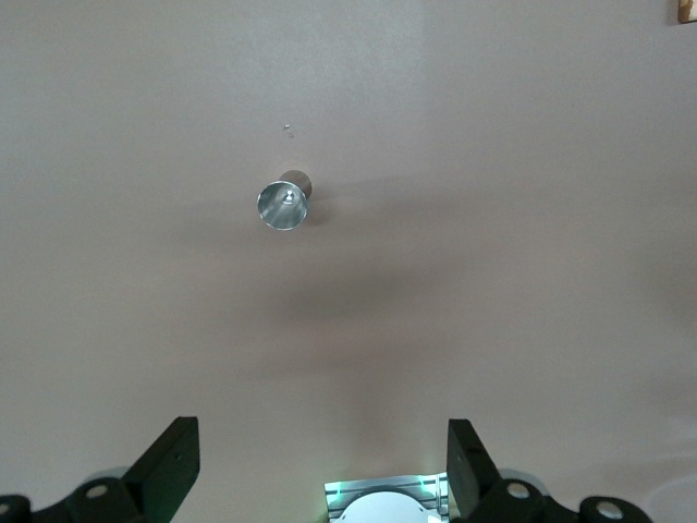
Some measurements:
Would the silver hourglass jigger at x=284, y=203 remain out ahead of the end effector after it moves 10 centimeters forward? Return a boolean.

True

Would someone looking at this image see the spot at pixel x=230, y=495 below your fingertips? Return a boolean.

True

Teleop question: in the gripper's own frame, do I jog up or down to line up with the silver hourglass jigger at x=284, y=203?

Up

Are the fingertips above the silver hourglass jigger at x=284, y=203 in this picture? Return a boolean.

False

